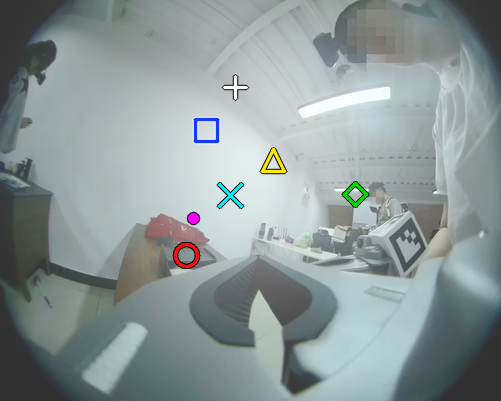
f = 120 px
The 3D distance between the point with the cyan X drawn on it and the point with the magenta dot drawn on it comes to 0.5 m.
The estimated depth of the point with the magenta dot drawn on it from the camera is 1.2 m.
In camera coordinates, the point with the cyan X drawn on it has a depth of 1.5 m.
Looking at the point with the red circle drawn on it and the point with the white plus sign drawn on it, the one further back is the point with the white plus sign drawn on it.
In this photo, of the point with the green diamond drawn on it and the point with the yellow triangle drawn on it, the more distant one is the point with the green diamond drawn on it.
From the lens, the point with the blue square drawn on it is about 1.2 m away.
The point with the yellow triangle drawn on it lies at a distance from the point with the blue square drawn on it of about 1.4 m.
